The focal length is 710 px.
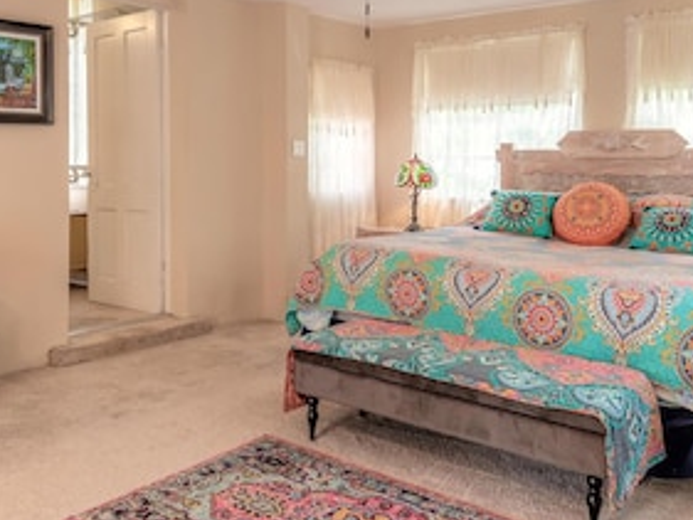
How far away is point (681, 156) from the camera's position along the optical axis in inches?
184

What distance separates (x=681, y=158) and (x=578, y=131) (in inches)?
28.9

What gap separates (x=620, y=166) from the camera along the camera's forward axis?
4866 millimetres

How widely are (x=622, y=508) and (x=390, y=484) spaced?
84cm

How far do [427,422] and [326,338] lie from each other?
61cm

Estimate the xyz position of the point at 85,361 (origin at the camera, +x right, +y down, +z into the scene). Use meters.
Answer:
(-1.61, 0.60, 4.47)

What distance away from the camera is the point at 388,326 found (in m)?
3.37

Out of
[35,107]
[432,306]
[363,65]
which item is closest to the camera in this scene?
[432,306]

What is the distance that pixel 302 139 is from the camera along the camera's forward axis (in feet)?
18.2

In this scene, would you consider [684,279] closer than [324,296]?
Yes

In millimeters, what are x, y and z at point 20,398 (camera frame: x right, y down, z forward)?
(-1714, 703, 3839)

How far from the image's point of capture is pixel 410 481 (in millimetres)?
2911

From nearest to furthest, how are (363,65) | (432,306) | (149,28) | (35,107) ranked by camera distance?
(432,306) < (35,107) < (149,28) < (363,65)

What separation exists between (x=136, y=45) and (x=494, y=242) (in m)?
3.12

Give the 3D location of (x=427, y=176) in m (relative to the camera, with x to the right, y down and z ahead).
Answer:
(0.64, -0.68, 5.58)

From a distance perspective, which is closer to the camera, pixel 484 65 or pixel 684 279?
pixel 684 279

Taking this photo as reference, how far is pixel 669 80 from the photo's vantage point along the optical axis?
15.9 ft

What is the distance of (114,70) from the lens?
546 cm

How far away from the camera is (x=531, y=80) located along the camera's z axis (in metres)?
5.46

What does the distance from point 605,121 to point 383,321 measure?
2727 millimetres

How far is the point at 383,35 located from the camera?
630 centimetres

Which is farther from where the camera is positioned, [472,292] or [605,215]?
[605,215]

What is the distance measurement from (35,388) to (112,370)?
467 mm
